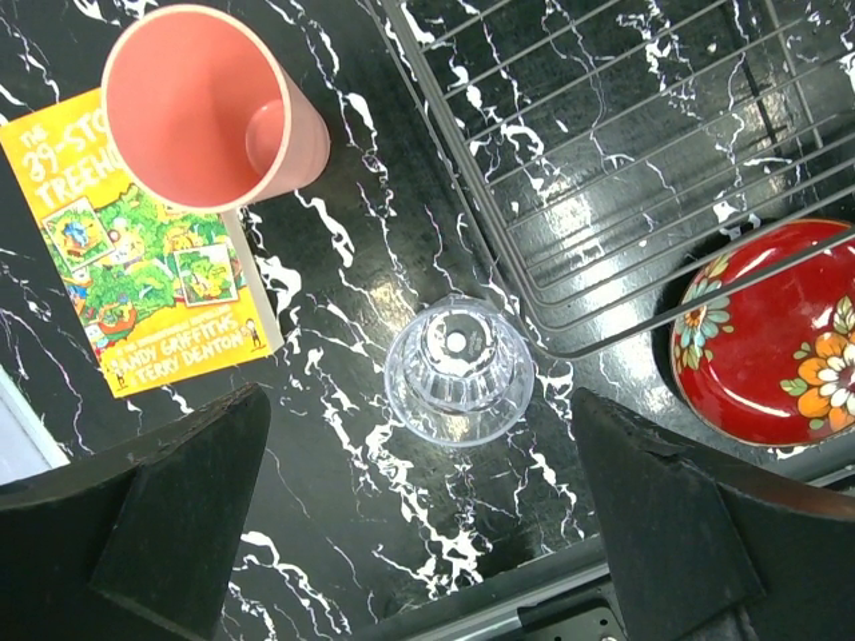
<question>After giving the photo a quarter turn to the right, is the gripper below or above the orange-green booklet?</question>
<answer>Below.</answer>
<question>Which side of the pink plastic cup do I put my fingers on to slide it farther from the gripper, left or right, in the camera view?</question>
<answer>Right.</answer>
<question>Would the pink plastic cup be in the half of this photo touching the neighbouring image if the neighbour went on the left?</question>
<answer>Yes.</answer>
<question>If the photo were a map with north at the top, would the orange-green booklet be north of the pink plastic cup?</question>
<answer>No.</answer>
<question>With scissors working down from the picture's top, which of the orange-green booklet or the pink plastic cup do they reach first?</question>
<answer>The pink plastic cup.</answer>
